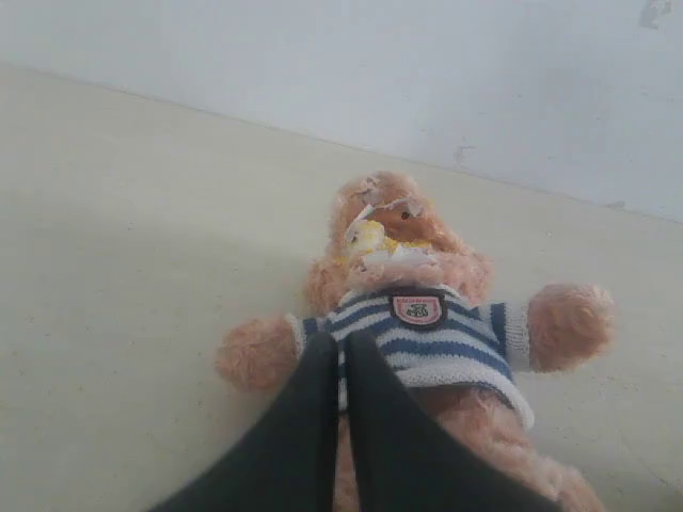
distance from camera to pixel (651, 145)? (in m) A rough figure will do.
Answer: 0.59
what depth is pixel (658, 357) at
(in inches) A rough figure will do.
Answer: 17
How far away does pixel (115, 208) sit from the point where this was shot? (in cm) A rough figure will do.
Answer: 45
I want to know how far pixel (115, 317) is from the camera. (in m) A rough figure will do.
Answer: 0.35
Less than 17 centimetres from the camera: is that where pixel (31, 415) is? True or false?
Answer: False.
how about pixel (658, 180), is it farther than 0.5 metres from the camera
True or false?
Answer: True.
